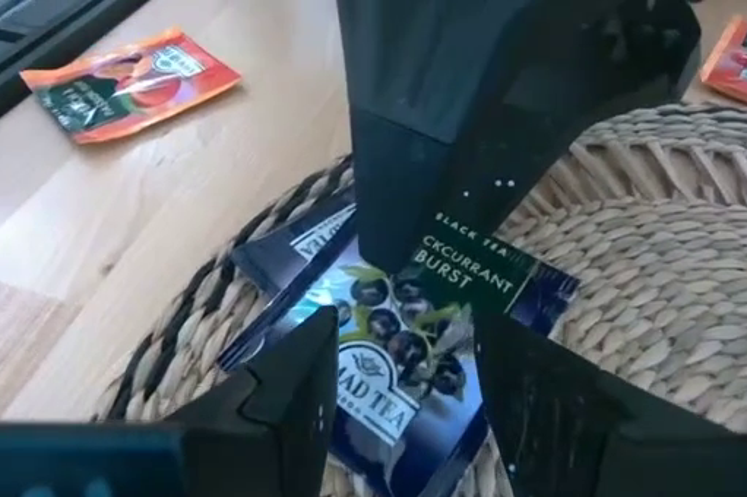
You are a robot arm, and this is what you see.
**Question:** Report the horizontal and vertical correction that brings the gripper in line with the orange sachet near x=123, y=88. Answer in a sentence.
**Answer:** Move 0.115 meters to the left and 0.055 meters up.

**Question:** What's the camera's distance to the dark sachet near x=410, y=423? Answer in a sentence.
**Answer:** I'd say 0.116 meters.

**Question:** How far must you still advance to be level with the orange sachet near x=123, y=88? Tell me briefly.
**Answer:** 0.123 meters ahead.

**Question:** Seen from my wrist camera, is the dark sachet near x=410, y=423 above or below my line, and how far? Answer in a sentence.
**Answer:** Move 0.021 meters down.

